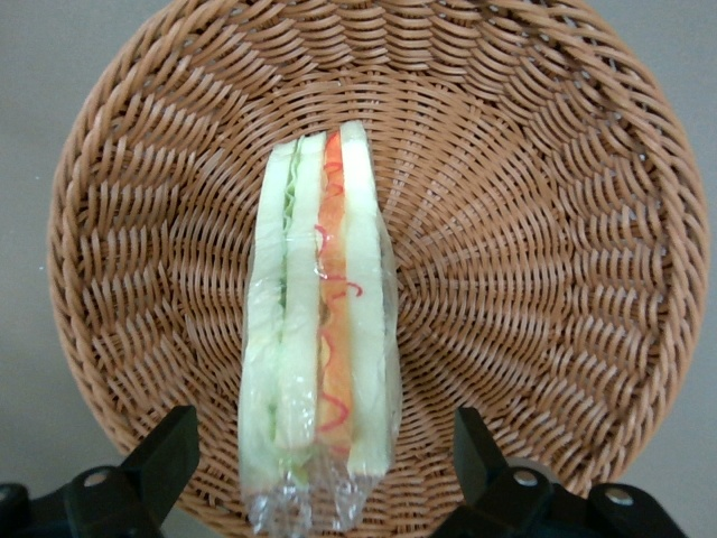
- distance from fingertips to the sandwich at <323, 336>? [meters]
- 0.036 meters.
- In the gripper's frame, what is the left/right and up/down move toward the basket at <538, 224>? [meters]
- Right 0.103 meters and up 0.067 meters.
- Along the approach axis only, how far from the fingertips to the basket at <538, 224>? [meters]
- 0.071 meters.
